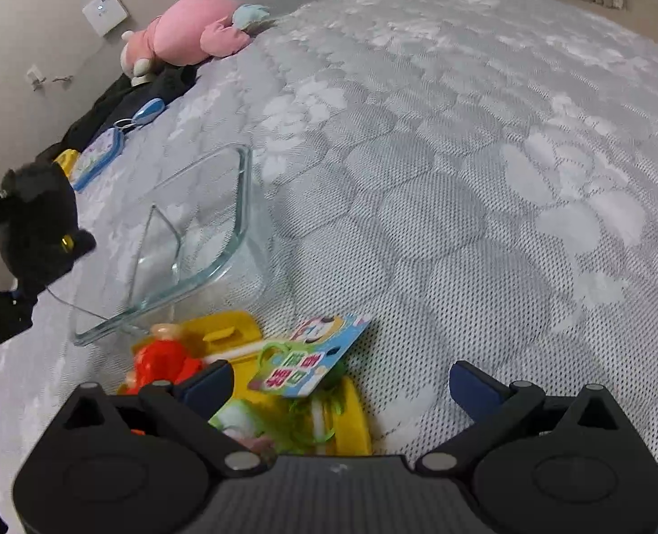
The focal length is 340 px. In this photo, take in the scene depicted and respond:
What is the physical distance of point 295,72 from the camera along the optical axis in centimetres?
45.6

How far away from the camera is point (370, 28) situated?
1.605 ft

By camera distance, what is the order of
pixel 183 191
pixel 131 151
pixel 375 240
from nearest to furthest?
pixel 375 240 → pixel 183 191 → pixel 131 151

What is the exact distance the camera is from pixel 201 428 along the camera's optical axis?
0.216 ft

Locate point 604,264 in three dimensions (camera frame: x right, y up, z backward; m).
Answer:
(0.162, 0.004, -0.148)

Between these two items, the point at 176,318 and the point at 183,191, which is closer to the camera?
the point at 176,318

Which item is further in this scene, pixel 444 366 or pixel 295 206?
pixel 295 206

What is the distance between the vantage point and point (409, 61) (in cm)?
35.7

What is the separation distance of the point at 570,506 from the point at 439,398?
121 millimetres

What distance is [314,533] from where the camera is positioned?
38 millimetres

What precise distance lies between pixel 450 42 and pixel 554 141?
10.23 inches

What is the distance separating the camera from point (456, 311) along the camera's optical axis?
0.171m

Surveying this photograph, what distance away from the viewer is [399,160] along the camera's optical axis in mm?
255

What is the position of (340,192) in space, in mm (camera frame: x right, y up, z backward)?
(8, 58, -256)

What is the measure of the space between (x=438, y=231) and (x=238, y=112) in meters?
0.366

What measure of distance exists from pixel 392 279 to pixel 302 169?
14.7cm

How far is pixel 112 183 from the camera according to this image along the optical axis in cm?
50.1

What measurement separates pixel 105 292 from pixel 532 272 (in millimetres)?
393

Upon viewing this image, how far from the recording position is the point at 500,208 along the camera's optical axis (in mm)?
196

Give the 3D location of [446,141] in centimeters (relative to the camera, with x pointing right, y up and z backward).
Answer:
(9.5, 10.4, -24.9)

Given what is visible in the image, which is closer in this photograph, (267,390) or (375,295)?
(267,390)

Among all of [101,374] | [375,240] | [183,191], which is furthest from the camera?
[183,191]

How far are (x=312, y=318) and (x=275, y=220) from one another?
0.324 feet
